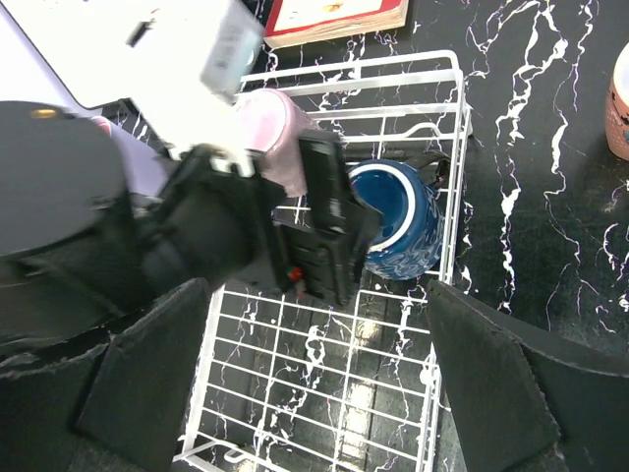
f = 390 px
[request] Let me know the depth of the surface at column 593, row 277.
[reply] 0.327 meters
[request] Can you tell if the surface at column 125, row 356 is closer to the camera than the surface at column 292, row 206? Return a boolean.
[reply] true
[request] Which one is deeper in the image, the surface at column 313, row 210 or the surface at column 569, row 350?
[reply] the surface at column 313, row 210
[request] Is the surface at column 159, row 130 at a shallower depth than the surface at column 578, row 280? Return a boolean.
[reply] true
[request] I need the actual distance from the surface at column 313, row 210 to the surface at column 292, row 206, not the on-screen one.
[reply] 0.288 meters
